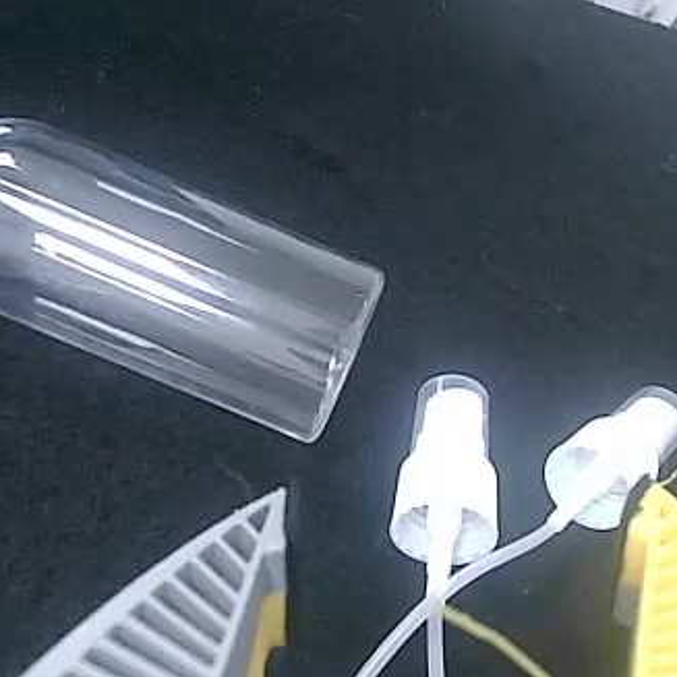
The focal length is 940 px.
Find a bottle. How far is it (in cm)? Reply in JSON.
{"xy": [48, 230], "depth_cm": 20.6}
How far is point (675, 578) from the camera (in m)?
0.117
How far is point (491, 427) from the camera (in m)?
0.250
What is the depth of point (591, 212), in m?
0.329
